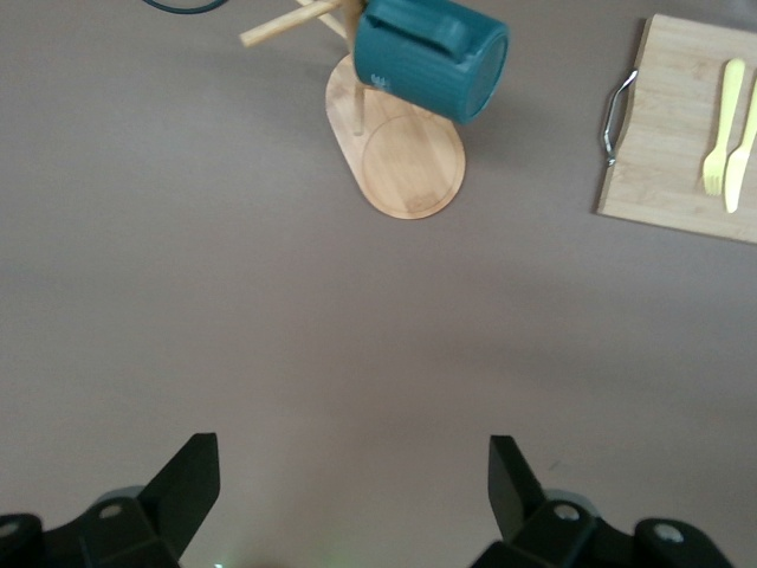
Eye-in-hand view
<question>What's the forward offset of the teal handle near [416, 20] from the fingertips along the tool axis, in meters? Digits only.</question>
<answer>0.176</answer>
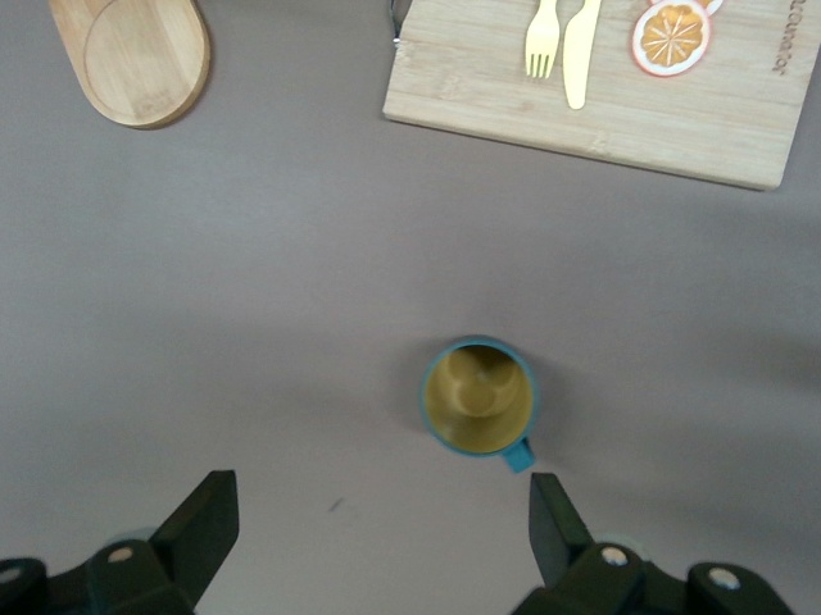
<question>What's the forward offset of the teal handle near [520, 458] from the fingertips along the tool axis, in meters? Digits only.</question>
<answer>0.230</answer>
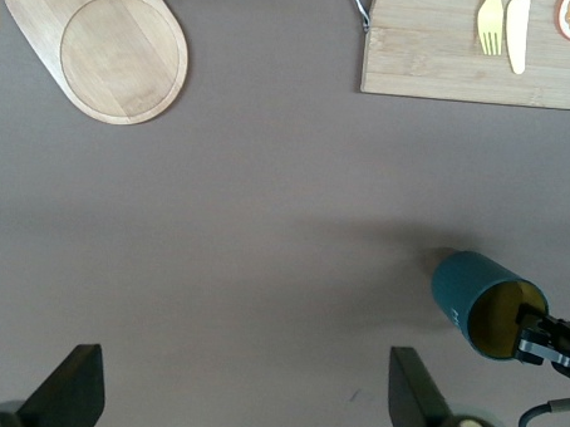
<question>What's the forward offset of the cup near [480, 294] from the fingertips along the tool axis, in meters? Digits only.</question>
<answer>0.292</answer>
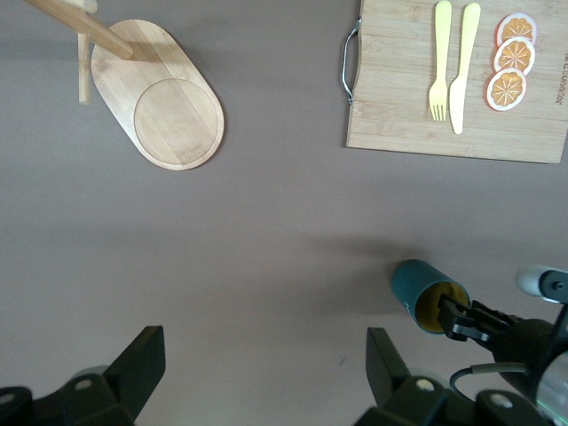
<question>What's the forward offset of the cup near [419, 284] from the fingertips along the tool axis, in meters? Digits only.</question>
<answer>0.310</answer>
